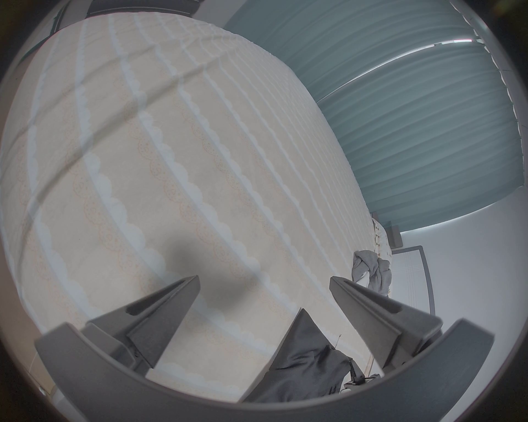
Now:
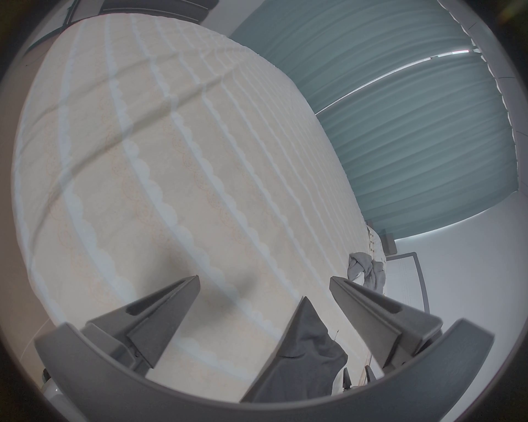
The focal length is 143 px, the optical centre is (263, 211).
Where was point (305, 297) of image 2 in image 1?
[303, 310]
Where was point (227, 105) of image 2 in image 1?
[209, 96]
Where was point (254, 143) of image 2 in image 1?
[242, 137]
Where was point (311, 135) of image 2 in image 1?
[312, 124]
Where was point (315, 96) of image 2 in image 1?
[317, 84]
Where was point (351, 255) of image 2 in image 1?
[356, 254]
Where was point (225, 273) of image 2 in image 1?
[205, 297]
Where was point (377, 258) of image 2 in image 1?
[383, 255]
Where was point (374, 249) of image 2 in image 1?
[379, 243]
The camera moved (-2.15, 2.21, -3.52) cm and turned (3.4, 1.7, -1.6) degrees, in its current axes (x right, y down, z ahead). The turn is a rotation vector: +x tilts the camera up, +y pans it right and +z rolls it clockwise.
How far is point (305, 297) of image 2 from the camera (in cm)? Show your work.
Same point in image 1: (303, 310)
Lens distortion: too large to triangulate
Depth ≈ 24.0 cm
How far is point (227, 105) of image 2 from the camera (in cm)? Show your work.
Same point in image 1: (209, 96)
Lens distortion: too large to triangulate
Depth ≈ 23.9 cm
